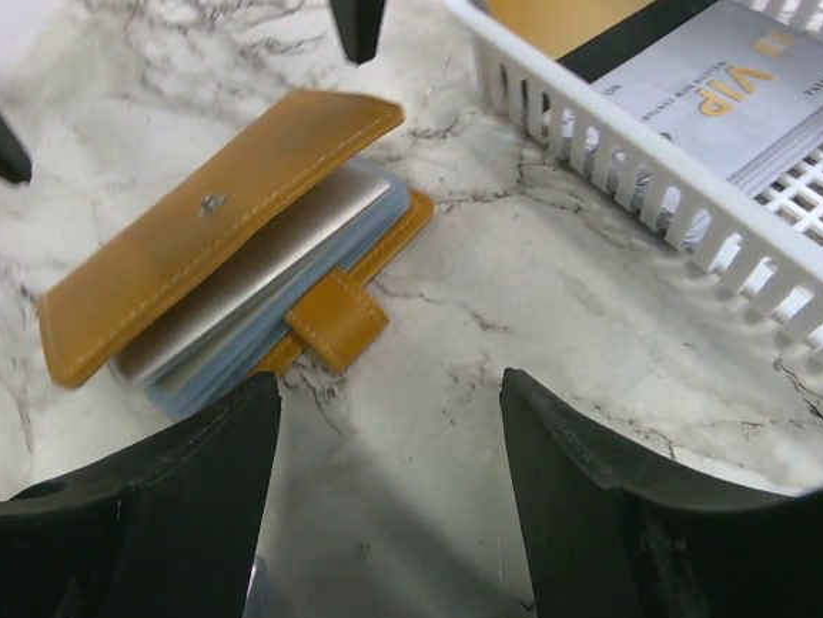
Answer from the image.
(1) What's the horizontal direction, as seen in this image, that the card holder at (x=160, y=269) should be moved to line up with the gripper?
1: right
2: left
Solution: 1
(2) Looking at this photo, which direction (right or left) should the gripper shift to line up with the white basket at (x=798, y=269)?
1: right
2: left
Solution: 1
